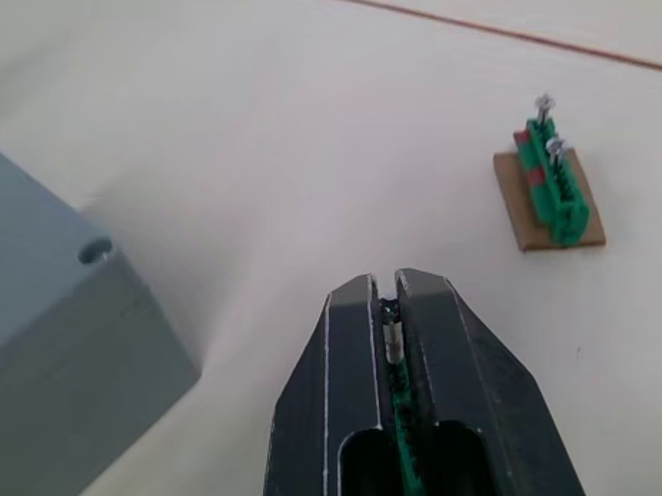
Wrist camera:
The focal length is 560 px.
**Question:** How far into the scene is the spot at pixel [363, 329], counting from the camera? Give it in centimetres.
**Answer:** 7.9 centimetres

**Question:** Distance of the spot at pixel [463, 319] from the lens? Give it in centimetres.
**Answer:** 7.8 centimetres

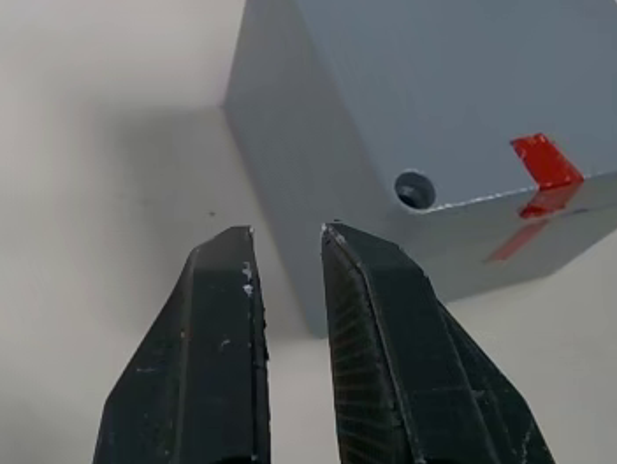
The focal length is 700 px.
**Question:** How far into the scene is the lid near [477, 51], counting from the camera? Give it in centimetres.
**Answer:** 14.8 centimetres

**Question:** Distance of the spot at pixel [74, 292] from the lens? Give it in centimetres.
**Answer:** 15.2 centimetres

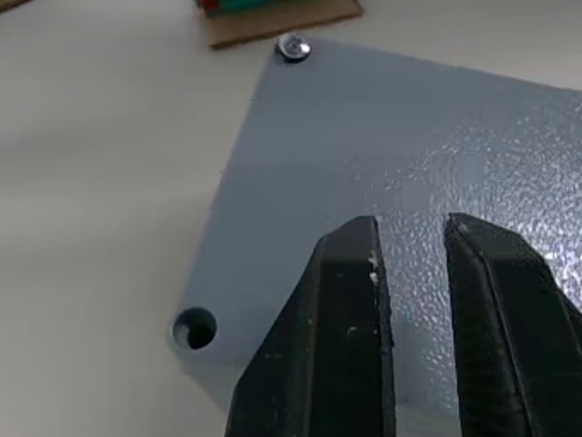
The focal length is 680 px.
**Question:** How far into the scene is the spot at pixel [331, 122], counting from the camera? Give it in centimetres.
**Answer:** 13.1 centimetres

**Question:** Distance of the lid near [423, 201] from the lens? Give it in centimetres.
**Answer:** 12.2 centimetres

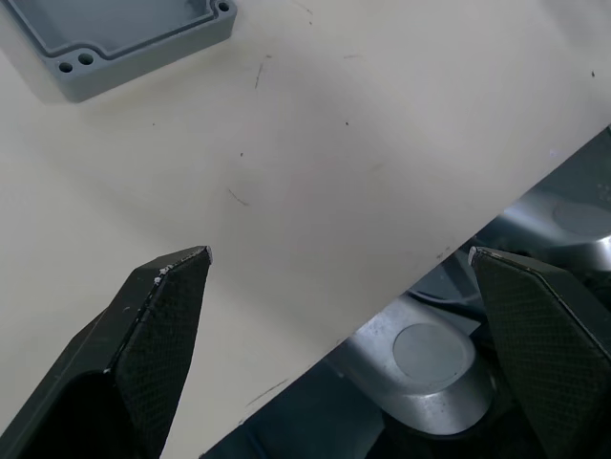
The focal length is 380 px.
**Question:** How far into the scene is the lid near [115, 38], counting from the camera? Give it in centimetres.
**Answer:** 16.3 centimetres

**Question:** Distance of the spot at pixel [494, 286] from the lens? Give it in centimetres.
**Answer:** 9.1 centimetres

